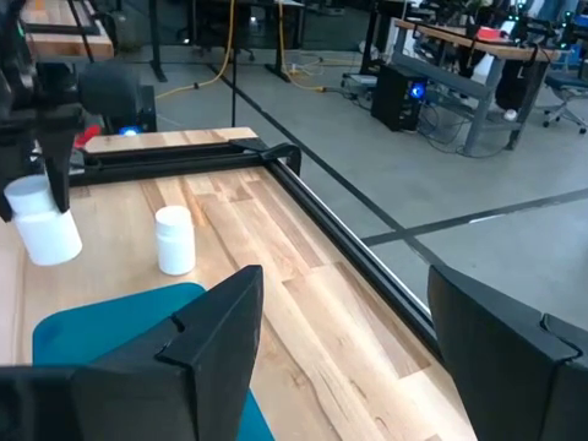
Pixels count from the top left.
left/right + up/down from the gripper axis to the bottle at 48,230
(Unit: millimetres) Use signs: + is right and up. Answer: (-234, -69)
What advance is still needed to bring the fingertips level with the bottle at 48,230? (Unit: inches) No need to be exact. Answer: 8
